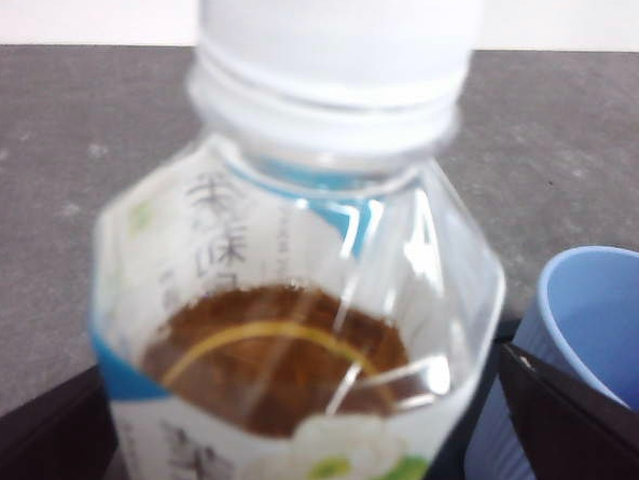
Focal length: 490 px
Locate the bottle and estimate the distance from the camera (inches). <302, 341>, 7 in
